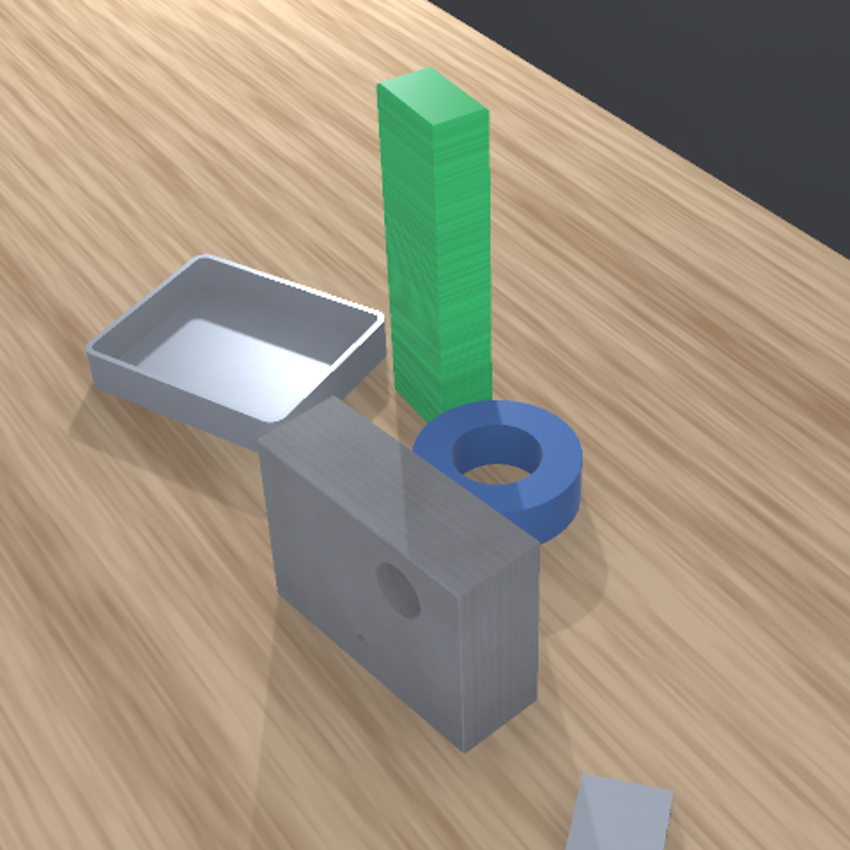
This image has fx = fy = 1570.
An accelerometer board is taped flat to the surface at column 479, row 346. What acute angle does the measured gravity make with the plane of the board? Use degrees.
0
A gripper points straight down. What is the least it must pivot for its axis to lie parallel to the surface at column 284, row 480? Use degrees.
0
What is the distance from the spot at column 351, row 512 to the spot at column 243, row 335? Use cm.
20
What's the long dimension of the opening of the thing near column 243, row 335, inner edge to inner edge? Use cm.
9
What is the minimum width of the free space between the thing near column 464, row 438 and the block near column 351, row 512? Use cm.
3
